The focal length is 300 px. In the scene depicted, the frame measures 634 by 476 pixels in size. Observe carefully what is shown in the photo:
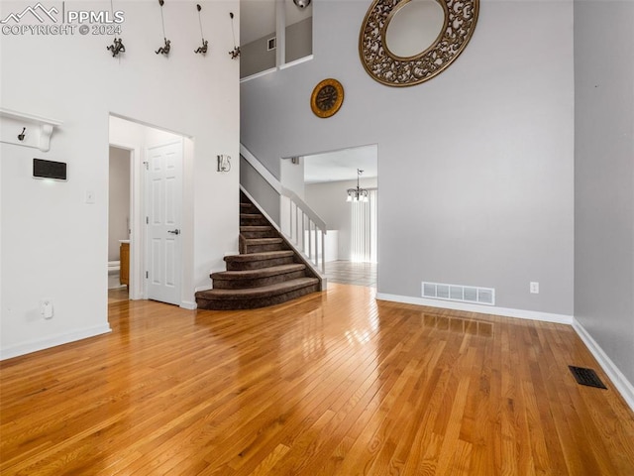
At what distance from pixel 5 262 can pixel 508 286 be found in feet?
14.7

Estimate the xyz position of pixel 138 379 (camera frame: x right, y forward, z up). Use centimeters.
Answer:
(-113, 189, -89)

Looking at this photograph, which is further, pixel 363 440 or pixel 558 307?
pixel 558 307

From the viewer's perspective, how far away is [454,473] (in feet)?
3.77

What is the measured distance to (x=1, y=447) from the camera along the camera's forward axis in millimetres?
1272

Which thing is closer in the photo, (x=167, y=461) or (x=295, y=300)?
(x=167, y=461)

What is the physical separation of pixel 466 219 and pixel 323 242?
2259 mm

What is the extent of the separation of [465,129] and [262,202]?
135 inches

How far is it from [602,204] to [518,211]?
1.05m

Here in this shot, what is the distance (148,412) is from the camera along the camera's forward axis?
5.05 ft

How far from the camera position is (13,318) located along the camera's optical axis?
2.21m

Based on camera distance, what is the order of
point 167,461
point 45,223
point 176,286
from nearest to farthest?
point 167,461 → point 45,223 → point 176,286

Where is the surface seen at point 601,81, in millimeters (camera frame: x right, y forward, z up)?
(2102, 2215, 1152)

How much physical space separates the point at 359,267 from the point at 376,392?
20.0ft

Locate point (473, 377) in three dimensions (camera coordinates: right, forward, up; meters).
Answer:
(1.00, 1.92, -0.89)

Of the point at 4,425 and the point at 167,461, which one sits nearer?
the point at 167,461

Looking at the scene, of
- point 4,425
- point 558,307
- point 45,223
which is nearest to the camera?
point 4,425

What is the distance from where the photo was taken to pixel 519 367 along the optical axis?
2062 mm

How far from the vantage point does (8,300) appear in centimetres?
218

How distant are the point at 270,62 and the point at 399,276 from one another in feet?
16.0

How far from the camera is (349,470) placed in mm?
1165

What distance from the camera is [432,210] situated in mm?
3678

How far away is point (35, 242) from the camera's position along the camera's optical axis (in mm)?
2303
